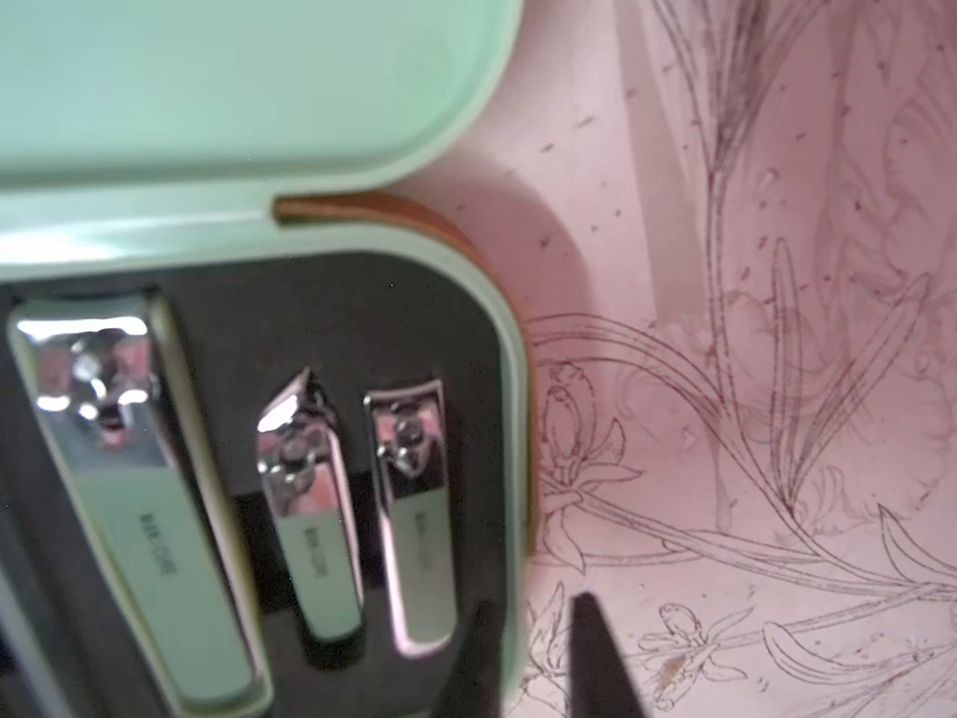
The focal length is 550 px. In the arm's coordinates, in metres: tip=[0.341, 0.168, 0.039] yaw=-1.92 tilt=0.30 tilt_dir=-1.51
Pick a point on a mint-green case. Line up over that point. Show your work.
Mint-green case: at (87, 45)
Spot straight below the gripper: (517, 560)
Offset right in the picture ~ -0.049 m
Offset up in the picture ~ 0.085 m
Picture right, in the arm's axes = (cos(yaw), sin(yaw)) = (cos(-1.92), sin(-1.92)) = (-0.342, -0.940)
Picture up, in the arm's axes = (-sin(yaw), cos(yaw)) = (0.940, -0.342)
Move = offset right * picture right + offset up * picture up = -0.049 * (-0.342, -0.940) + 0.085 * (0.940, -0.342) = (0.097, 0.017) m
Target = tip + move = (0.341, 0.168) + (0.097, 0.017) = (0.438, 0.185) m
Distance to move = sqrt(0.097**2 + 0.017**2) = 0.098 m
Lined up to begin with (within 0.02 m)? 0.098 >= 0.02, so no
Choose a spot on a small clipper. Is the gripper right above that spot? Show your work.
Small clipper: at (403, 412)
Spot straight below the gripper: (517, 560)
Offset right in the picture ~ -0.021 m
Offset up in the picture ~ 0.036 m
Picture right, in the arm's axes = (cos(yaw), sin(yaw)) = (cos(-1.92), sin(-1.92)) = (-0.342, -0.940)
Picture up, in the arm's axes = (-sin(yaw), cos(yaw)) = (0.940, -0.342)
Move = offset right * picture right + offset up * picture up = -0.021 * (-0.342, -0.940) + 0.036 * (0.940, -0.342) = (0.041, 0.007) m
Target = tip + move = (0.341, 0.168) + (0.041, 0.007) = (0.382, 0.175) m
Distance to move = sqrt(0.041**2 + 0.007**2) = 0.042 m
Lined up (within 0.02 m)? 0.042 >= 0.02, so no
